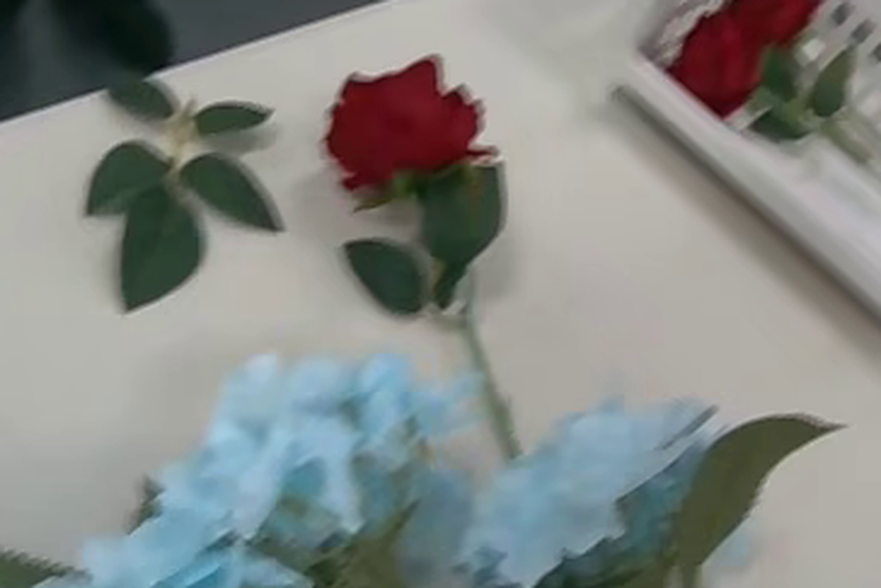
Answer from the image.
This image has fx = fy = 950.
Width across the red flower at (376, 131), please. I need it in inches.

Approx. 2.2 inches

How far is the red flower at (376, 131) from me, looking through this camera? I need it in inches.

Approx. 20.0 inches

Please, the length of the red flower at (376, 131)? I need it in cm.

Approx. 8.4 centimetres

